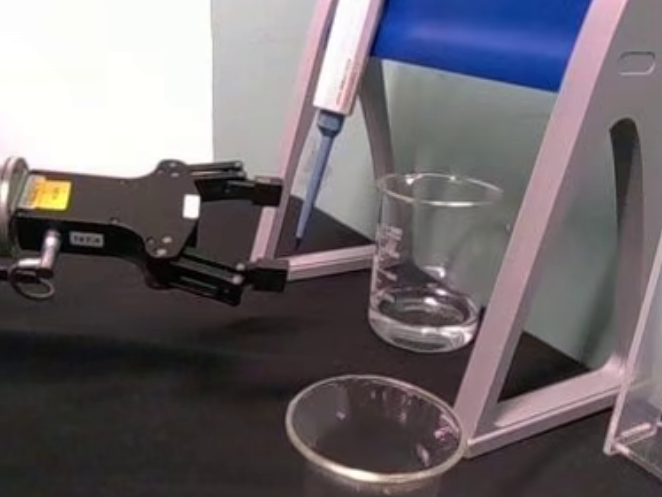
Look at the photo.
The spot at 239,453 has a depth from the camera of 39.0 centimetres.
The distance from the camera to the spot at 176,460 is 38.0 centimetres.
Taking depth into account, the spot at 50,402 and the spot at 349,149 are 44.0 centimetres apart.
